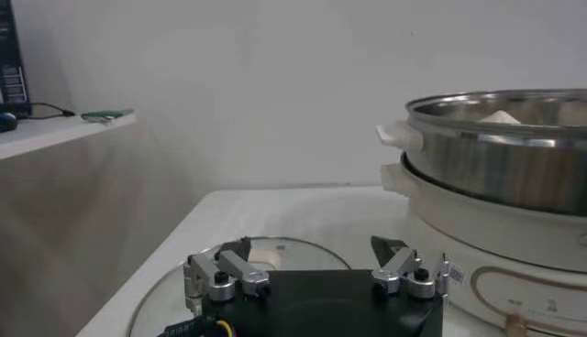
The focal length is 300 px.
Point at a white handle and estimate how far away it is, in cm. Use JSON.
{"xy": [398, 135], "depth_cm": 34.8}
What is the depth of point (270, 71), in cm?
65.1
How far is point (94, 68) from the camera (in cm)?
68.6
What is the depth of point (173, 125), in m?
0.713
